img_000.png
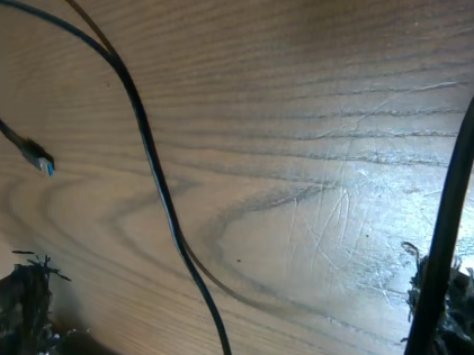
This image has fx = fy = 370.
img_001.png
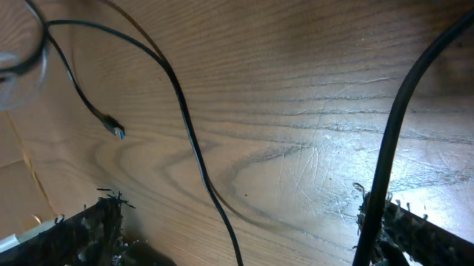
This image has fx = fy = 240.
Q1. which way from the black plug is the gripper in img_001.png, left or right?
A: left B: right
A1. B: right

